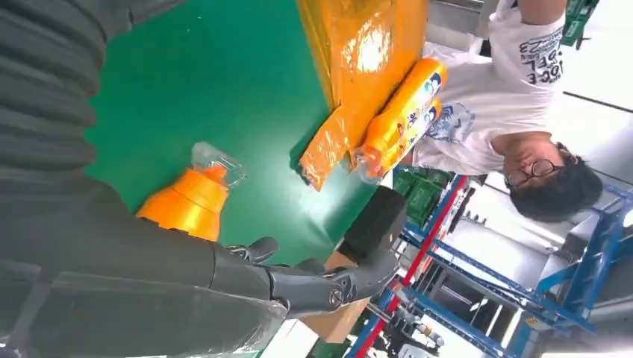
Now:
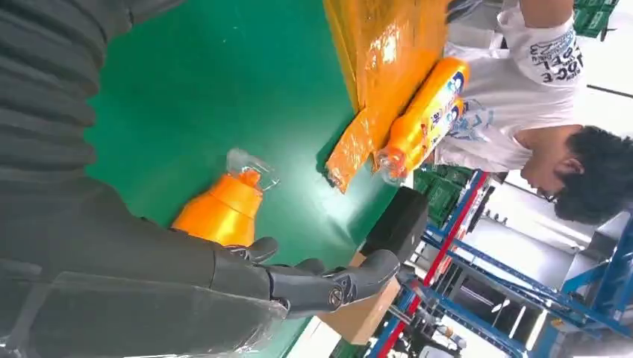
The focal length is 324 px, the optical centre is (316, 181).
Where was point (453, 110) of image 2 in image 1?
[430, 110]
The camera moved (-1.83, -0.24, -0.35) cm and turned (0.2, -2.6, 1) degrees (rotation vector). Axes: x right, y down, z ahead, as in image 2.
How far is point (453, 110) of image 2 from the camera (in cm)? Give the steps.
Same point in image 1: (430, 110)
Lens distortion: small
Without the rotation = (430, 110) rotated by (-0.2, 2.6, -1) degrees = (445, 108)
Parallax in x = 445 - 453 = -8 px, too small to triangulate
Estimated depth: about 74.2 cm
